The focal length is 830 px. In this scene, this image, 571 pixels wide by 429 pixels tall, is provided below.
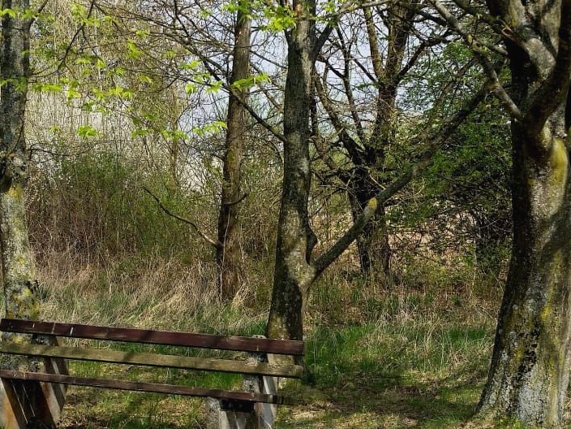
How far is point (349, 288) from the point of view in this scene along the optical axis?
10487 millimetres

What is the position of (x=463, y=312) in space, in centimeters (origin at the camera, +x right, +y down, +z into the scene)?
(204, 113, 984)

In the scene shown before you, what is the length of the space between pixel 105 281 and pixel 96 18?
221 inches

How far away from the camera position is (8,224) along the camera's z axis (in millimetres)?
6591

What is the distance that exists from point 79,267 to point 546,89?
26.5 feet

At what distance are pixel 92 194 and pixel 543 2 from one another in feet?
25.5

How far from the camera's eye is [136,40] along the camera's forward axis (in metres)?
10.2

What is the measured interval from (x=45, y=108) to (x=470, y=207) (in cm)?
699

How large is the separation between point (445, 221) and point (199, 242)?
3.24 meters

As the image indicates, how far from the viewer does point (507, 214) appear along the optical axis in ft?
32.3

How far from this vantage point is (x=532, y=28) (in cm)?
599

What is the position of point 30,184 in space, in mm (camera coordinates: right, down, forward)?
(-3935, -460, 12535)

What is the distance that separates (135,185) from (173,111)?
125cm

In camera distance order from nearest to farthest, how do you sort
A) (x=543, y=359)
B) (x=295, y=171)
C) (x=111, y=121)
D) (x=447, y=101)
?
(x=543, y=359) < (x=295, y=171) < (x=447, y=101) < (x=111, y=121)

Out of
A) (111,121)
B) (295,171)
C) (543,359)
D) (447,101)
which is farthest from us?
(111,121)

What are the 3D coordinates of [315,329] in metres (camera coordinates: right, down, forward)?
(0.34, 1.30, 9.49)

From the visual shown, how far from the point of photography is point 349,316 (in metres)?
10.1

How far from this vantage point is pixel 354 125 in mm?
10670

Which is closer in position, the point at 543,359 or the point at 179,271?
the point at 543,359

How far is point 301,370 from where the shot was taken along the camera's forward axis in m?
5.77

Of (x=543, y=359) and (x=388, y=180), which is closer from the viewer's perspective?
(x=543, y=359)

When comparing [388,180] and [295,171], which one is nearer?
[295,171]

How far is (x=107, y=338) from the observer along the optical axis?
6229 mm
